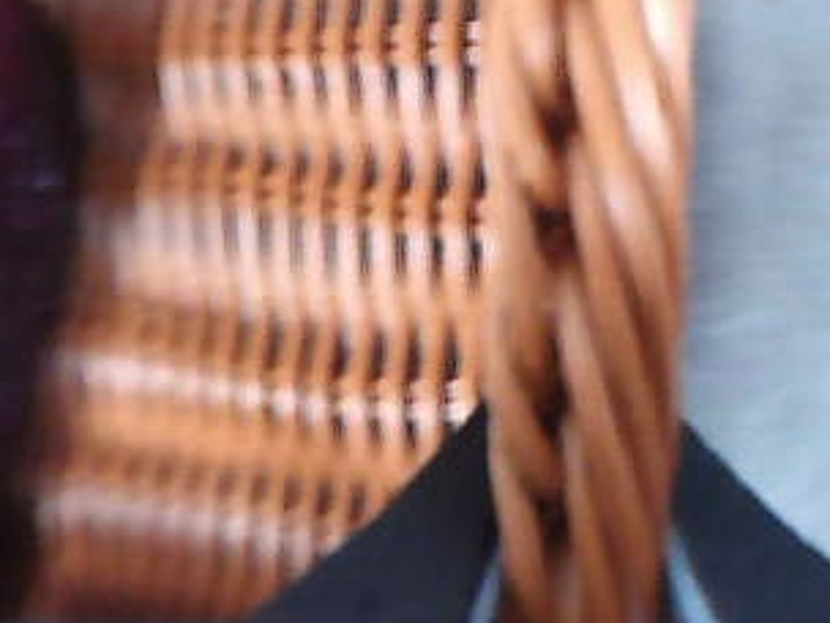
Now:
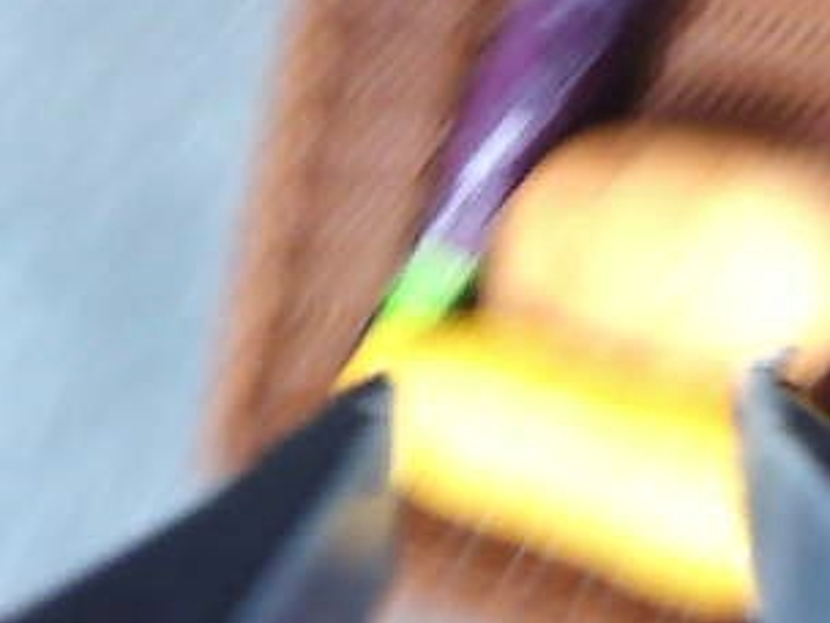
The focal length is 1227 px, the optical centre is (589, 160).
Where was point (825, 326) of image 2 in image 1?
out of view
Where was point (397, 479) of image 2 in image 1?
on the gripper
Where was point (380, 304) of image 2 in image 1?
out of view
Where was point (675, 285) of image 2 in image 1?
out of view
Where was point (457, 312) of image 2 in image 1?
out of view
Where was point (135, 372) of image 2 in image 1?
out of view
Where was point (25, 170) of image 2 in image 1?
out of view
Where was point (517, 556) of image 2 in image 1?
out of view
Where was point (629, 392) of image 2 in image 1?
out of view
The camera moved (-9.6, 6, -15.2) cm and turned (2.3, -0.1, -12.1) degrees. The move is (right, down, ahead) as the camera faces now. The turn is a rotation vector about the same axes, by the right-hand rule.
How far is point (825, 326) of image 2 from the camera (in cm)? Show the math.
Match in image 1: out of view, so can't triangulate
Estimated depth ≈ 27.2 cm
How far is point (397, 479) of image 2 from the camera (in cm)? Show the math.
Match in image 1: it moves with the camera, so can't triangulate
Estimated depth ≈ 11.3 cm
